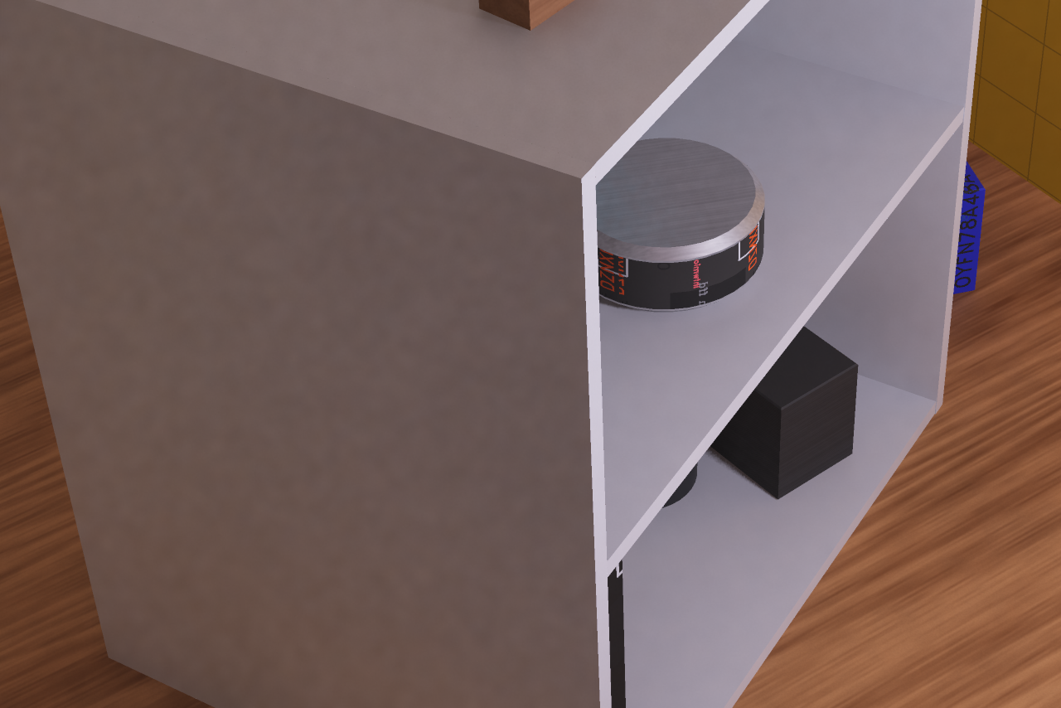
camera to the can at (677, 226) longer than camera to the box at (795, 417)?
No

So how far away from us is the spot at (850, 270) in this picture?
119.8 centimeters

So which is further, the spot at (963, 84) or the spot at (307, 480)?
The spot at (963, 84)

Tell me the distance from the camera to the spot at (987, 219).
134.7 centimeters

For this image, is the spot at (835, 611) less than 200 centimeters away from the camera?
Yes

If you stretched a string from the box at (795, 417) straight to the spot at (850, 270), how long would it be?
9.9 centimeters

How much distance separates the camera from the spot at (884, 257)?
118.0 centimeters

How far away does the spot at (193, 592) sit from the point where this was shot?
104.4 centimeters

